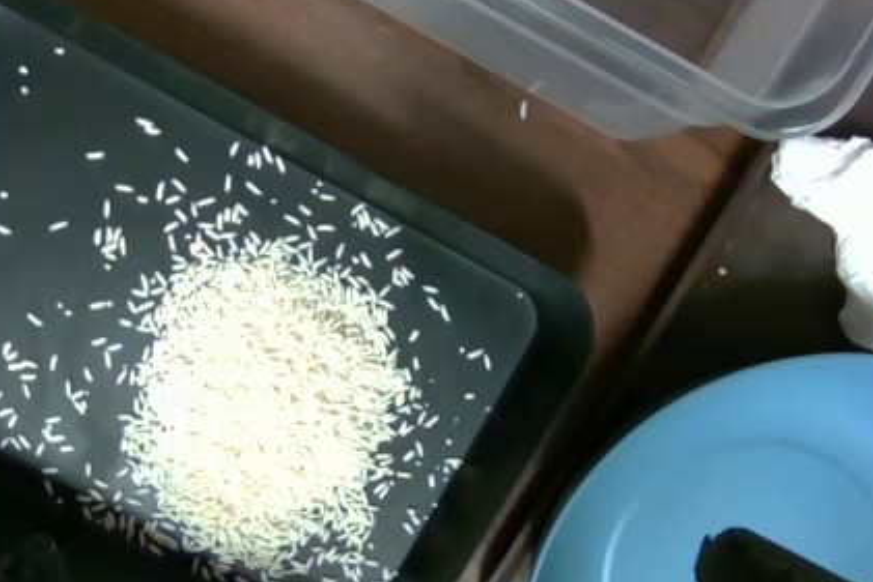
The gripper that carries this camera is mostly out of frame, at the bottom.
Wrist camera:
Prompt: Am I to the right of the blue bowl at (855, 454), meaning I should slide left?
Response: nope

Prompt: Tell me the distance between the camera and the blue bowl. Roughly is fine.
Response: 26 centimetres

